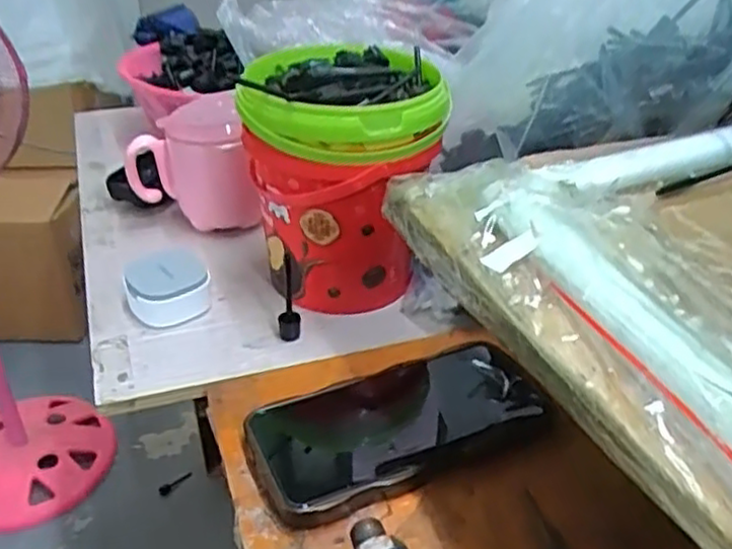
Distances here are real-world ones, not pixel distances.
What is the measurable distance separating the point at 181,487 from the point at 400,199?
3.378 ft

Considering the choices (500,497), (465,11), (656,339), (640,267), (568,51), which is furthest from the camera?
(465,11)

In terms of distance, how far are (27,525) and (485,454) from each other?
1067 mm

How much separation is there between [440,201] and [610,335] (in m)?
0.124

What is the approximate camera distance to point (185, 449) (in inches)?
51.56

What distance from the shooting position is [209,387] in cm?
44.5

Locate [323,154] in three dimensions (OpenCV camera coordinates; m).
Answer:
(-0.025, -0.071, 0.427)

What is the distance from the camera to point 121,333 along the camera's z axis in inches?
19.00

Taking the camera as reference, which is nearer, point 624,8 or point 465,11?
point 624,8

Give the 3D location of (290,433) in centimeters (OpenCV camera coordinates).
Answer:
(-6.0, 12.6, 57.2)

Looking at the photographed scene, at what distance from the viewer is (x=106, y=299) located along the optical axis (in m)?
0.518

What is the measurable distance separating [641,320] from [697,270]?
6.7 cm

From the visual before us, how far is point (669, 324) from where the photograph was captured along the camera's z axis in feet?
0.822

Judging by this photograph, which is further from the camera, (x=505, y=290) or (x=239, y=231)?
(x=239, y=231)

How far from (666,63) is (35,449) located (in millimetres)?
1226

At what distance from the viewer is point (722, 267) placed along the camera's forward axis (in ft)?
1.011

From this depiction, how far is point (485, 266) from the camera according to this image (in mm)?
310

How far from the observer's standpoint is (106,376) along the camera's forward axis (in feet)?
1.489

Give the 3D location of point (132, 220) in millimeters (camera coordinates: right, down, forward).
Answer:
(-198, -46, 612)

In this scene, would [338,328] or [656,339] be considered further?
[338,328]

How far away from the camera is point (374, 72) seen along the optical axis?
478 millimetres

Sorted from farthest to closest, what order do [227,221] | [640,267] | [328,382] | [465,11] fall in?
[465,11], [227,221], [328,382], [640,267]

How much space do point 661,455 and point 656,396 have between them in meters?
0.020
